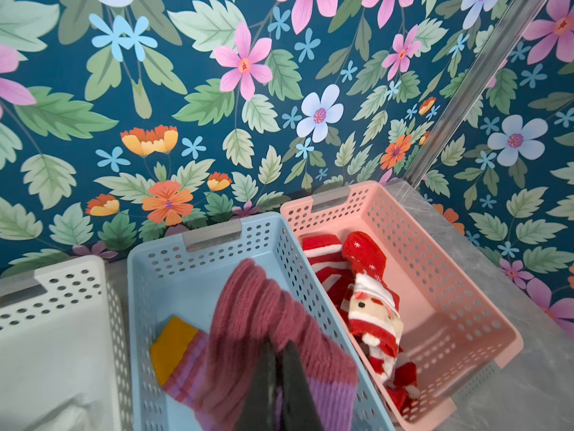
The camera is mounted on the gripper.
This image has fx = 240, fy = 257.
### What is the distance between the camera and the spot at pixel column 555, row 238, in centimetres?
46.1 cm

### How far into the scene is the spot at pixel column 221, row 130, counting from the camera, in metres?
0.326 m

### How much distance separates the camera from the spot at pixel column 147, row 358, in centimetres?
25.5 cm

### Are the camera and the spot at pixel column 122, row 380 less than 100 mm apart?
nope

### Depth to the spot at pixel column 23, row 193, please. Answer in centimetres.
26.5 cm

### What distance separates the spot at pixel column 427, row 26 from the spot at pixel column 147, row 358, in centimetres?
55.8 cm

